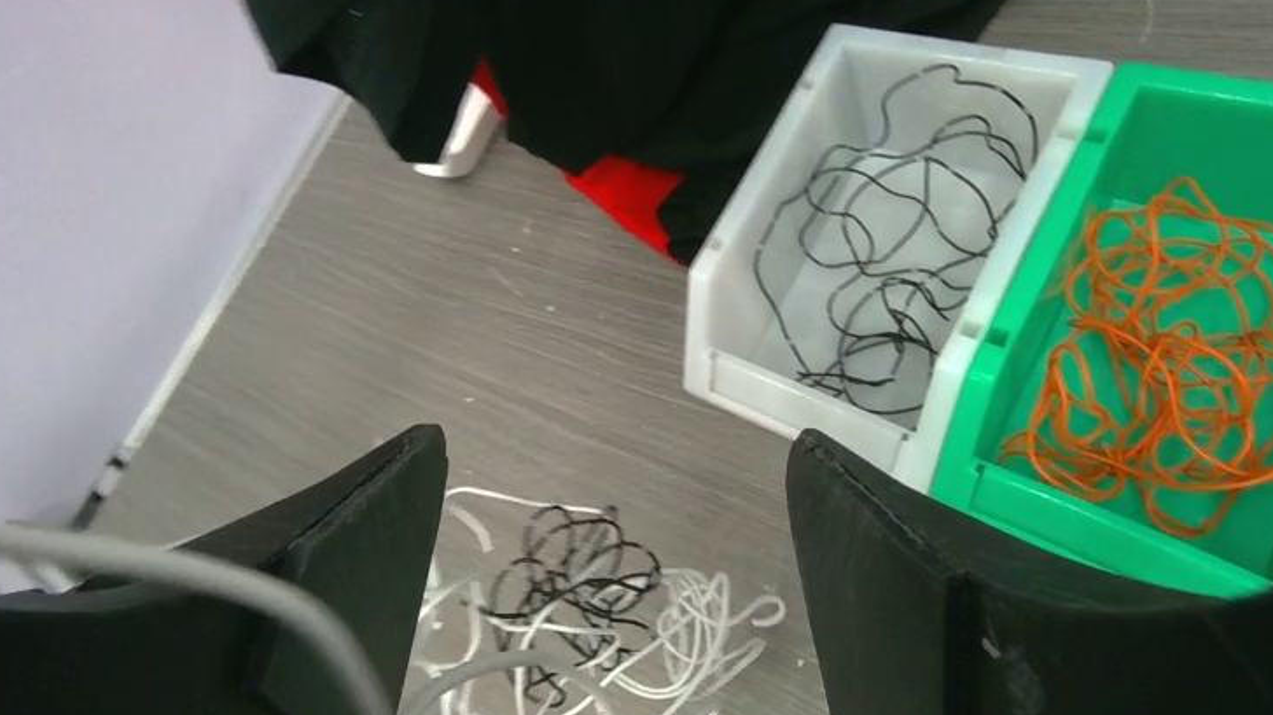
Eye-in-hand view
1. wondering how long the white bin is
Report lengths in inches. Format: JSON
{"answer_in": 7.2}
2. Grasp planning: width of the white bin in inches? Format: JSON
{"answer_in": 4.7}
